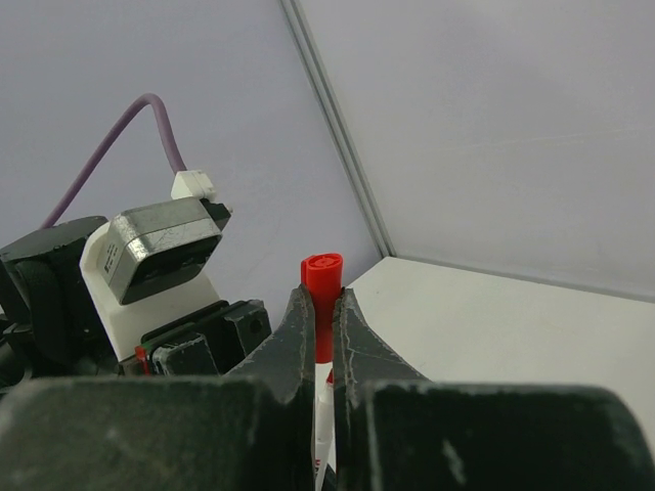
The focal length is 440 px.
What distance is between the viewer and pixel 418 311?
2.596 feet

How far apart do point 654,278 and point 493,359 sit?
0.819 ft

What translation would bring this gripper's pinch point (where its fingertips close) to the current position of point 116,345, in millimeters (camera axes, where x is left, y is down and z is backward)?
(94, 27, -47)

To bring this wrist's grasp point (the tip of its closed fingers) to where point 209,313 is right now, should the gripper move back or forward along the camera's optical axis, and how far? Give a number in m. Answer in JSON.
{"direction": "forward", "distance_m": 0.073}

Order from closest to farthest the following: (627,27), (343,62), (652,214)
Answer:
(627,27)
(652,214)
(343,62)

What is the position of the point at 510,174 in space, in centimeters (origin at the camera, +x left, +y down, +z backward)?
(-29.0, -11.3, -69.8)

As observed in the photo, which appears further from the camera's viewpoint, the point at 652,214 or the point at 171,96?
the point at 171,96

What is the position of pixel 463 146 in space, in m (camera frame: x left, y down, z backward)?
(-0.227, -0.165, -0.738)

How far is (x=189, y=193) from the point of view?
20.6cm

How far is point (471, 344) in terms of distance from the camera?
662 millimetres

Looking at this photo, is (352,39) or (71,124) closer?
(71,124)

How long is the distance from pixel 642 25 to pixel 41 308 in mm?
613

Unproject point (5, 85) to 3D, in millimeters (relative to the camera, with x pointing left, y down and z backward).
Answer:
(468, -233, -643)

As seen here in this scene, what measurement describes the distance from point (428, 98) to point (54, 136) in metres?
0.60

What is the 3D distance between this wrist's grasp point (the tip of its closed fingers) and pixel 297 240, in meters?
0.80

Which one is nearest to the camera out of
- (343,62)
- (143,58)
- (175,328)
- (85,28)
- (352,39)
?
(175,328)

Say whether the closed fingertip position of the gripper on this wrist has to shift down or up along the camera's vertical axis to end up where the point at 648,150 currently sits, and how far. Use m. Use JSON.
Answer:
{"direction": "up", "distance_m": 0.132}

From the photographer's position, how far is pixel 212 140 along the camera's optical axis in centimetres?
82.0

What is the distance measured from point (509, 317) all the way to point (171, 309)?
59.6 centimetres

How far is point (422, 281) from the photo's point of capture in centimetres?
87.8

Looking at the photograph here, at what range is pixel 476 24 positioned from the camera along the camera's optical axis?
0.61 m

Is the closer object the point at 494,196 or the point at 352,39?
the point at 494,196

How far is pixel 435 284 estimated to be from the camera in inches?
33.38

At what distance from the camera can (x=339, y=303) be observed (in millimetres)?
129

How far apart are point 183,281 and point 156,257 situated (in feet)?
0.13

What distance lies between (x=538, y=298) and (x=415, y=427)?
2.448 feet

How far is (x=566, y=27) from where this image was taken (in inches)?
20.86
